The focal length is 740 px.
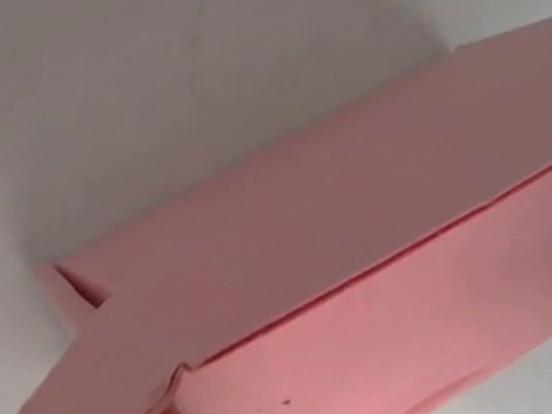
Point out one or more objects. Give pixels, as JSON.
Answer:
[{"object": "paper box", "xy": [414, 293]}]

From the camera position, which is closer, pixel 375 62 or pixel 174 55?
pixel 174 55

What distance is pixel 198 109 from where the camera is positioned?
22.6cm

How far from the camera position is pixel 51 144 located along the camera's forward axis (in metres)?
0.21

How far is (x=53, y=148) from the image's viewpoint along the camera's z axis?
209mm

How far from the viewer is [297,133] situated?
23.7 centimetres

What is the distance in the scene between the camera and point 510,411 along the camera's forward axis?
25.6cm

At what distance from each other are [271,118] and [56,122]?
0.07 meters

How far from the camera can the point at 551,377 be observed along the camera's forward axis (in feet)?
0.86

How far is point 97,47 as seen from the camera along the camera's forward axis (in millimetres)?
217

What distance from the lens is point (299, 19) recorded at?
0.24 meters

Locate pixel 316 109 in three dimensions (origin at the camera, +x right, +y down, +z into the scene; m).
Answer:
(0.012, -0.031, 0.240)

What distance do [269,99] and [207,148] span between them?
2.6 cm

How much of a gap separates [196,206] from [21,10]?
7.7cm

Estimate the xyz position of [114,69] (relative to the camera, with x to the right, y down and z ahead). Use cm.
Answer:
(-4.8, -4.1, 21.8)

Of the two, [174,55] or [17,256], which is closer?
[17,256]

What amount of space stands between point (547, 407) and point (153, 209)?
5.93 inches

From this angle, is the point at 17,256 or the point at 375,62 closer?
the point at 17,256
